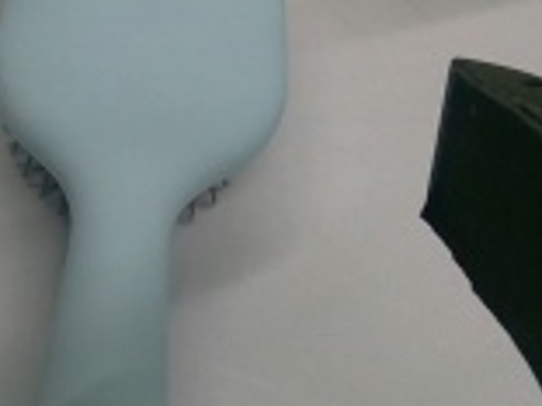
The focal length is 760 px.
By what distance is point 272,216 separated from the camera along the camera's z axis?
0.198 metres

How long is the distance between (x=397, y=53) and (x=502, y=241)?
162 millimetres

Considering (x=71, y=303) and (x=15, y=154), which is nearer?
(x=71, y=303)

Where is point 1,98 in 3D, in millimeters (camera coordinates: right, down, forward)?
(-60, -23, 160)

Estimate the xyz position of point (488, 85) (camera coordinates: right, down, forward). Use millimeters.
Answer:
(27, -15, 101)

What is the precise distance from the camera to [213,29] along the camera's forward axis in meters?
0.179

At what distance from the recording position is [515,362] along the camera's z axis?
0.623 ft

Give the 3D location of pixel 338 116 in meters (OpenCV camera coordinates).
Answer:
(0.019, -0.026, 0.226)

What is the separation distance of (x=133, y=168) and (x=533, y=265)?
87mm

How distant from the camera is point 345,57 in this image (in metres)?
0.244

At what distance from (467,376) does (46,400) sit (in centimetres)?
10.0

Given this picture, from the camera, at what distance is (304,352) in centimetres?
17.7

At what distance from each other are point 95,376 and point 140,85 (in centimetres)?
6.6

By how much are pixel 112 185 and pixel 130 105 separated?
2.0 centimetres

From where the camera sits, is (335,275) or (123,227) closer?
(123,227)

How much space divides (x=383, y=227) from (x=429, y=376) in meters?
0.041

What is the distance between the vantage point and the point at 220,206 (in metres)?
0.196

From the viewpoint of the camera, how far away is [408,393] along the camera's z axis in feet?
0.582

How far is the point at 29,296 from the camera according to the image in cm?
16.7

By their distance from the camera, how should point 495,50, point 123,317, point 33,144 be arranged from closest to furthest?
point 123,317, point 33,144, point 495,50

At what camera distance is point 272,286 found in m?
0.186

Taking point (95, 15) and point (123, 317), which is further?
point (95, 15)

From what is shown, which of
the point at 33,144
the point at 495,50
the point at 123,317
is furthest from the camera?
the point at 495,50
